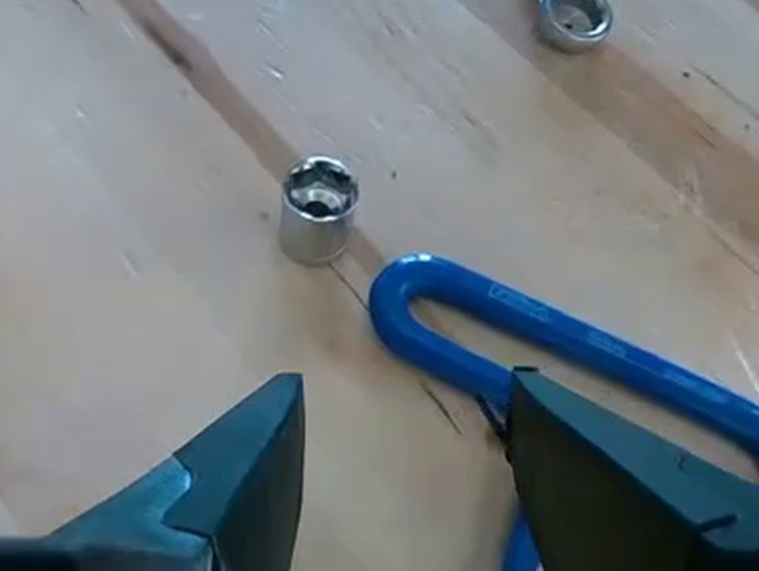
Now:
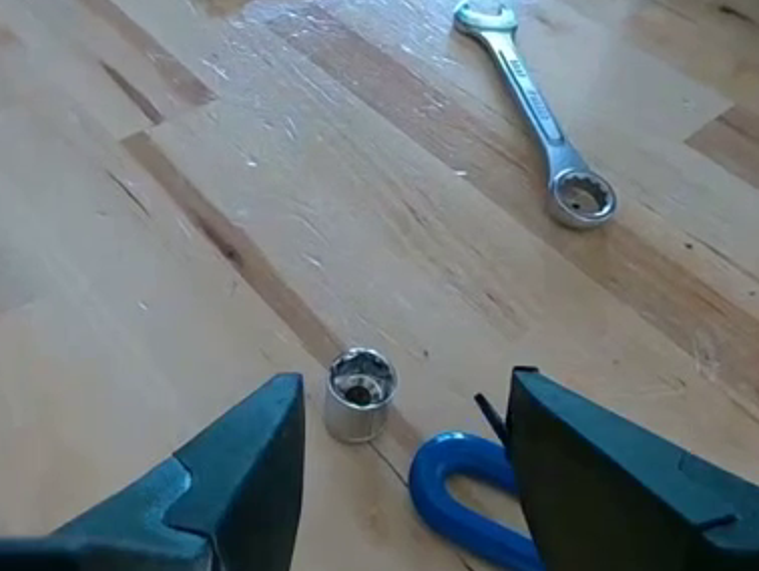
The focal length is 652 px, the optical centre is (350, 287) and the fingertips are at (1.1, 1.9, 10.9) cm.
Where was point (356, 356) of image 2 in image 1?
[314, 166]
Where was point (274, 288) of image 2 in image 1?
[228, 99]
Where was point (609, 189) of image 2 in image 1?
[606, 7]
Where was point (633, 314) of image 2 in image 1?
[619, 143]
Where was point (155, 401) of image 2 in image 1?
[96, 218]
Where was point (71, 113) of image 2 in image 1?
out of view
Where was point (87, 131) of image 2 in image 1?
out of view
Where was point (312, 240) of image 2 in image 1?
[273, 50]
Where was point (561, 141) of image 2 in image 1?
out of view
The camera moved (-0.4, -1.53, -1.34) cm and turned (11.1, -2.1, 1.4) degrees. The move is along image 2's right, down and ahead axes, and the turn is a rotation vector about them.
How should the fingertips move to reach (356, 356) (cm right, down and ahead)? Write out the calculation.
In image 1: (314, 166)
Lens distortion: small
Without the rotation = (314, 166) rotated by (-11.1, 2.1, -1.4) degrees = (337, 294)
Disparity in y = 294 - 356 = -62 px
Pixels from centre = 294 - 287 = 7 px
Depth = (focal length × move down - pixels from centre × move ahead) / disparity = (652 × (-1.53) - 7 × (-1.34)) / (-62) = (-997.56 - (-9.38)) / (-62) = -988.18 / (-62) = 15.9 cm
Right of the camera = (x - centre x) × depth / focal length = (356 - 350) × 15.9 / 652 = 0.1 cm
Down from the camera = (y - centre y) × depth / focal length = (356 - 287) × 15.9 / 652 = 1.7 cm
Offset = (right, down, depth) - fingertips = (0.1, 1.7, 15.9) - (1.1, 1.9, 10.9) = (-1.0, -0.2, 5.0) cm
Between the fingers? no
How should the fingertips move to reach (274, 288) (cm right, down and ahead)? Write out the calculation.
In image 1: (228, 99)
Lens distortion: small
Without the rotation = (228, 99) rotated by (-11.1, 2.1, -1.4) degrees = (254, 233)
Disparity in y = 233 - 288 = -55 px
Pixels from centre = 233 - 287 = -54 px
Depth = (focal length × move down - pixels from centre × move ahead) / disparity = (652 × (-1.53) - (-54) × (-1.34)) / (-55) = (-997.56 - 72.36) / (-55) = -1069.92 / (-55) = 19.5 cm
Right of the camera = (x - centre x) × depth / focal length = (274 - 350) × 19.5 / 652 = -2.3 cm
Down from the camera = (y - centre y) × depth / focal length = (288 - 287) × 19.5 / 652 = 0.0 cm
Offset = (right, down, depth) - fingertips = (-2.3, 0.0, 19.5) - (1.1, 1.9, 10.9) = (-3.4, -1.9, 8.6) cm
Between the fingers? no
